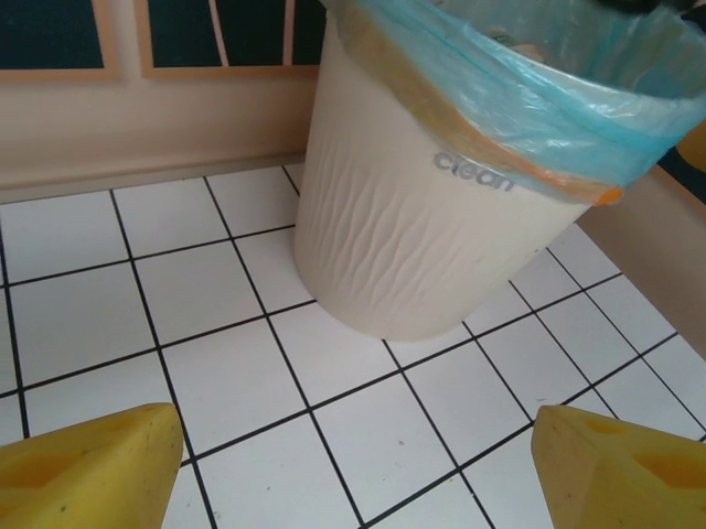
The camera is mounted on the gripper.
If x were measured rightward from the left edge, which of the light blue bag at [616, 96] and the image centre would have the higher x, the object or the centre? The object.
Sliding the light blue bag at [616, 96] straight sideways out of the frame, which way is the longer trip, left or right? Left.
